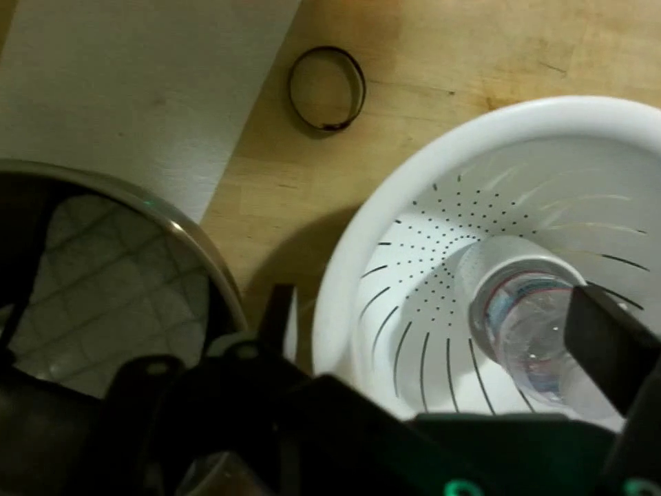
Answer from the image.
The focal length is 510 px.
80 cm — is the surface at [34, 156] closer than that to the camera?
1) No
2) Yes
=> 2) Yes
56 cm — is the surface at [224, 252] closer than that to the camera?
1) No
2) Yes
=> 2) Yes
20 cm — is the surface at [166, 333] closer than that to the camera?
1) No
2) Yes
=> 1) No
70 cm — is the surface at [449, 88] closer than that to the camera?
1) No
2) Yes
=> 2) Yes
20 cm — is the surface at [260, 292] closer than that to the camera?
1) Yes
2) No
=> 2) No
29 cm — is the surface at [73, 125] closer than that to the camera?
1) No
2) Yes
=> 1) No
